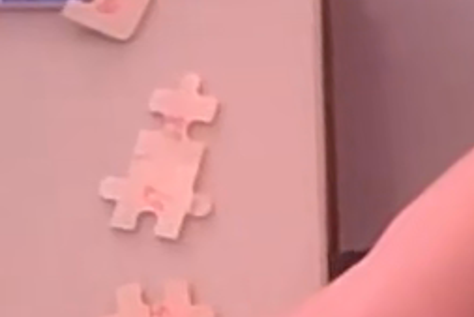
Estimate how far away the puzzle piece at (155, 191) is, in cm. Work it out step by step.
Edges: (99, 195), (207, 196)
Actual size ≈ 3.7 cm
Size in the image = sqrt((207 - 99)^2 + (196 - 195)^2) = 108 px
Focal length ≈ 1160 px
Depth = focal length * actual size / size in the image = 1160 * 3.7 / 108 = 39.7 cm
